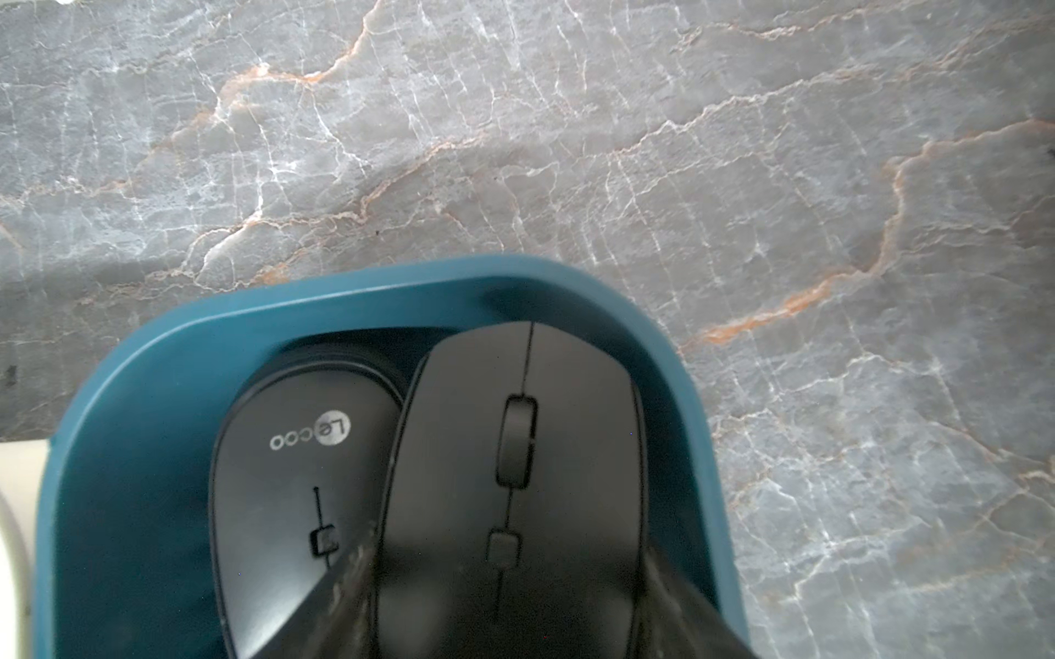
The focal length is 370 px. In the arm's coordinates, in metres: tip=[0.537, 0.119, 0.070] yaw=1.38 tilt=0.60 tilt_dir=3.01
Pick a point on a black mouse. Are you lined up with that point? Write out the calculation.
Black mouse: pixel (514, 433)
Spot straight below the gripper: (509, 540)
Error right in the picture ~ 0.002 m
Error up in the picture ~ 0.028 m
Picture right, in the arm's axes = (cos(yaw), sin(yaw)) = (cos(1.38), sin(1.38)) = (0.190, 0.982)
Picture up, in the arm's axes = (-sin(yaw), cos(yaw)) = (-0.982, 0.190)
Move = error right * picture right + error up * picture up = 0.002 * (0.190, 0.982) + 0.028 * (-0.982, 0.190) = (-0.027, 0.007) m
New position = tip + move = (0.537, 0.119) + (-0.027, 0.007) = (0.510, 0.126) m
Distance to move = sqrt((-0.027)**2 + 0.007**2) = 0.028 m
Lined up (within 0.02 m)? 0.028 >= 0.02, so no
